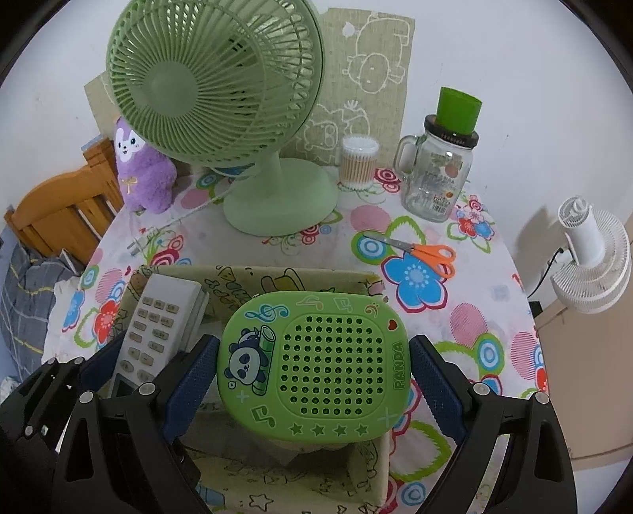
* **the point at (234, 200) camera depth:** 0.335 m
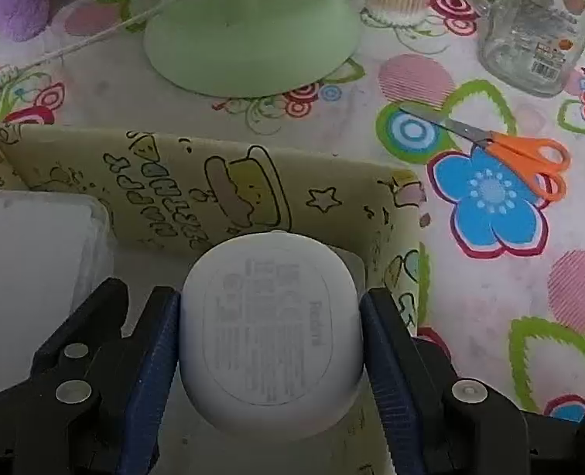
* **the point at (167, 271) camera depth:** 0.242 m
